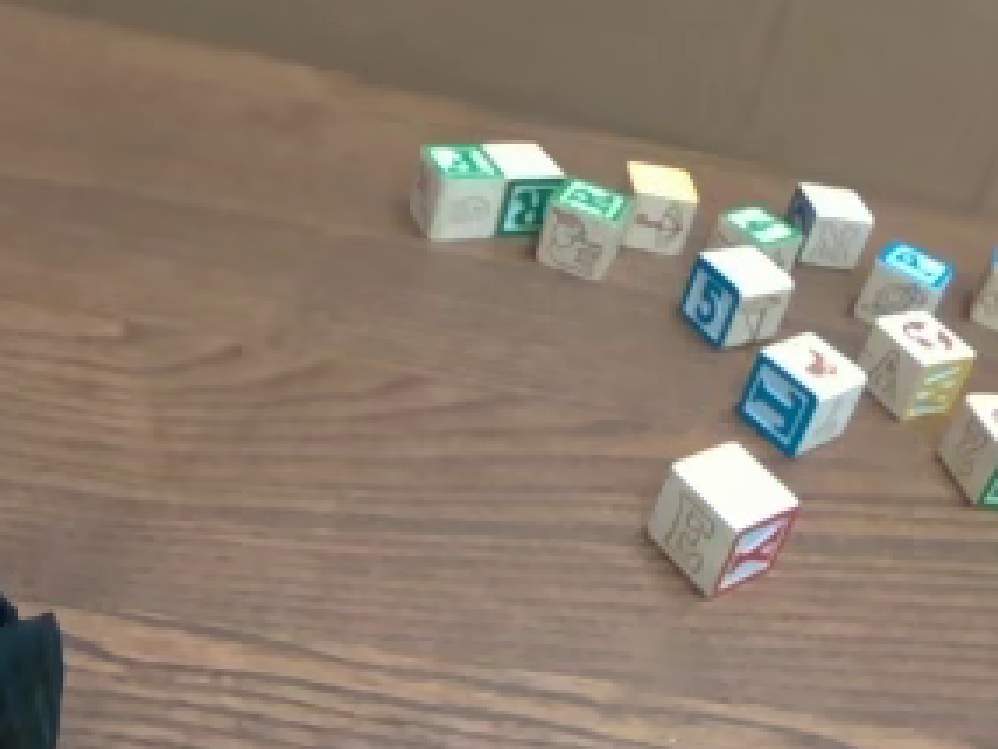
Holding the camera still, in which sideways direction must the small cube at [723, 523] be moved to be centred in the image?
1. right
2. left
2
I'm curious, is the small cube at [723, 523] wider than 0.083 metres?
1. Yes
2. No
2
Quick one: the teal-faced cube at [456, 194] wider than 0.027 metres?
1. Yes
2. No
1
In this photo, with respect to the teal-faced cube at [456, 194], does the small cube at [723, 523] appear left or right?
1. left
2. right
2
The teal-faced cube at [456, 194]: which way does the wooden cube at [807, 383] have to move to get there, right or left?
1. right
2. left
2
Does the wooden cube at [807, 383] have a width larger than 0.02 metres?
1. Yes
2. No
1
Relative to the photo, should the teal-faced cube at [456, 194] be pushed down or up so it arrives at the wooden cube at [807, 383]?
1. up
2. down
2
